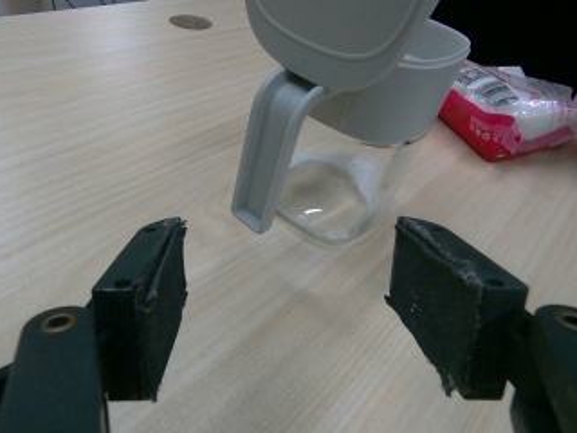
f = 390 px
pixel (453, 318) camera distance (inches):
3.1
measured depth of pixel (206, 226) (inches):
8.4
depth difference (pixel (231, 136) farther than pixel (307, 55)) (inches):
5.6
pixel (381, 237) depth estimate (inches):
9.3
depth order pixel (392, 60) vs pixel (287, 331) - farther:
pixel (287, 331)
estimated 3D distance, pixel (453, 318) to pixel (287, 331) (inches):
4.2
